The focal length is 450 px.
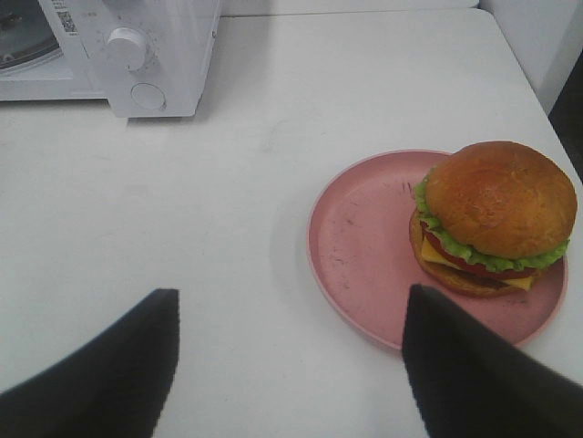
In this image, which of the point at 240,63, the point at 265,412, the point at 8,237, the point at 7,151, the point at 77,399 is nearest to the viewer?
the point at 77,399

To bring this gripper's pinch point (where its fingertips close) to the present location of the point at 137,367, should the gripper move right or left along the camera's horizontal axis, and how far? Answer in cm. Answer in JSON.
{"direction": "left", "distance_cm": 3.0}

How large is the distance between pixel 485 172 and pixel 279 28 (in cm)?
43.2

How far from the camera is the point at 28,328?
376 millimetres

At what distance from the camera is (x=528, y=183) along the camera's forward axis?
30.6 centimetres

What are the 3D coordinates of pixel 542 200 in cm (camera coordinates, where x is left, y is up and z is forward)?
(-16.6, 0.0, 30.3)

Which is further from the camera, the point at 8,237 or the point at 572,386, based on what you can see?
the point at 8,237

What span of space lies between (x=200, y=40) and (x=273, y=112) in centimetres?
11.7

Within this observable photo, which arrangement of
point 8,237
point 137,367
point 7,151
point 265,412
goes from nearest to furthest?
point 137,367 → point 265,412 → point 8,237 → point 7,151

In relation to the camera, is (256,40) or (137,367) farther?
(256,40)

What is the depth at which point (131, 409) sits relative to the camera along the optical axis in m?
0.09

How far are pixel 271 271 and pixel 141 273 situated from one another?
0.380 feet

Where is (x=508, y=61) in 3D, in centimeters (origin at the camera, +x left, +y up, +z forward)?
(-28.0, 18.0, 59.2)

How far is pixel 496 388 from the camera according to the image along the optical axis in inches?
2.95

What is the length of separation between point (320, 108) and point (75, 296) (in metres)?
0.33

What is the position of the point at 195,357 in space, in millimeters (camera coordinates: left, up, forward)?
(74, -120, 352)

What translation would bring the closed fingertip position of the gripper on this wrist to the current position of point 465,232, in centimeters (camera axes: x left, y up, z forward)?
(-12.2, 0.9, 20.2)

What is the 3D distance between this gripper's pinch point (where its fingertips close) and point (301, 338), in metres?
0.25

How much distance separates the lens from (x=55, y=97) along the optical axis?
518 millimetres

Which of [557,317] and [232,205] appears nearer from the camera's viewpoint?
[557,317]

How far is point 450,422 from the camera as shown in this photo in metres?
0.09

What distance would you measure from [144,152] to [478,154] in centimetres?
34.2

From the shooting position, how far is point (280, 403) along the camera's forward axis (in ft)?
1.08

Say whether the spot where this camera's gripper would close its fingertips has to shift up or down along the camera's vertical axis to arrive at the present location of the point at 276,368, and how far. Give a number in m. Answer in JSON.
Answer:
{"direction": "down", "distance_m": 0.095}

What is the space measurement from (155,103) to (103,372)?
45.2 cm

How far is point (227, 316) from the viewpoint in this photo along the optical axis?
374 millimetres

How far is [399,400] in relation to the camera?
1.073 ft
